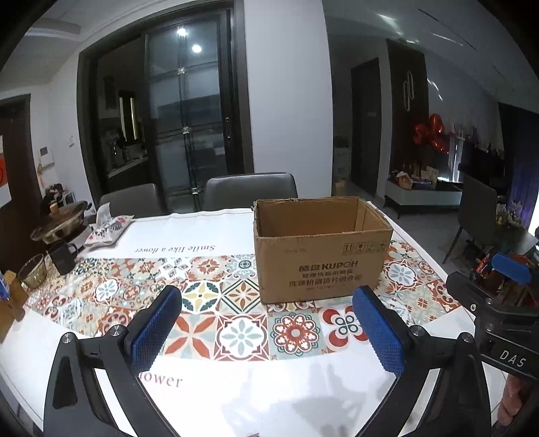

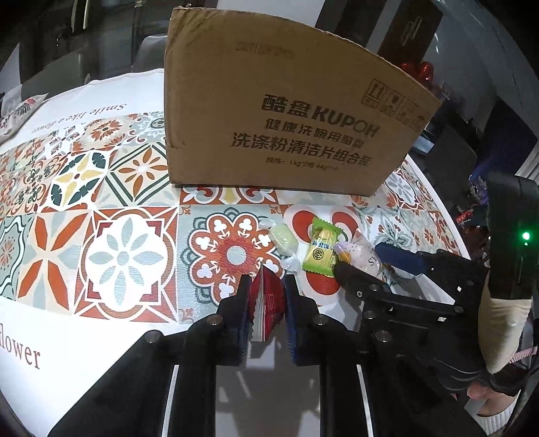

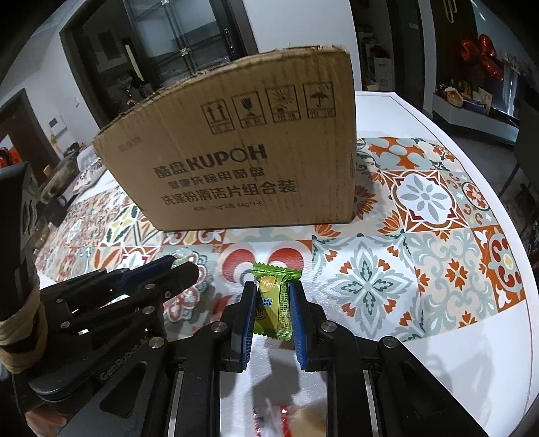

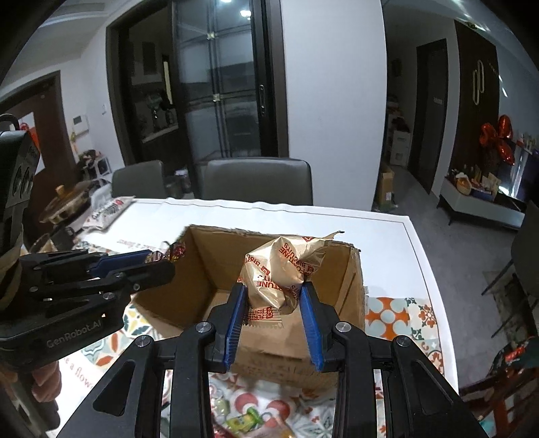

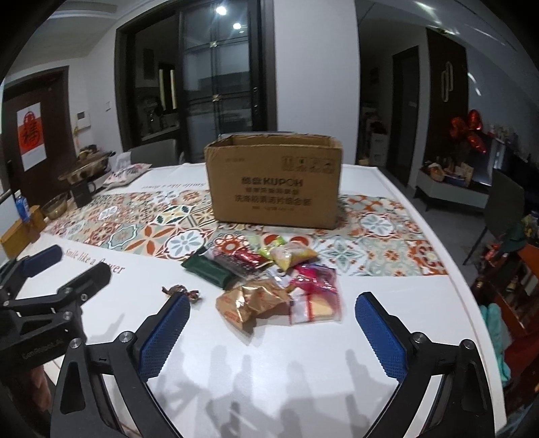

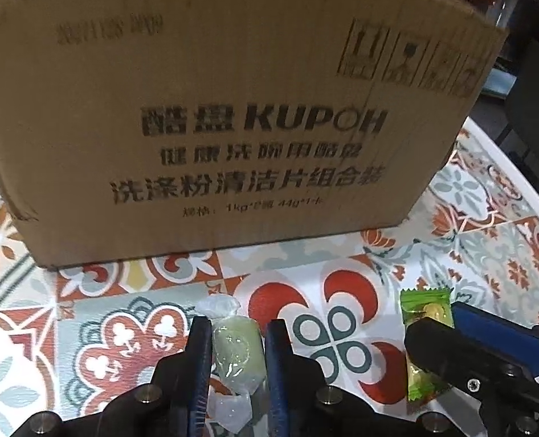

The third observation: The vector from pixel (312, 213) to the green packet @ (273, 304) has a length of 0.097 metres.
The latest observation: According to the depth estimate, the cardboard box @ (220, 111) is 0.122 metres from the camera.
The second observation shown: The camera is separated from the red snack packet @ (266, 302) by 0.099 metres.
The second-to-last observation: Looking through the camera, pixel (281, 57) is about 1.061 metres away.
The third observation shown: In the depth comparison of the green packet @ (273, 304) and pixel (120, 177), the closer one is the green packet @ (273, 304).
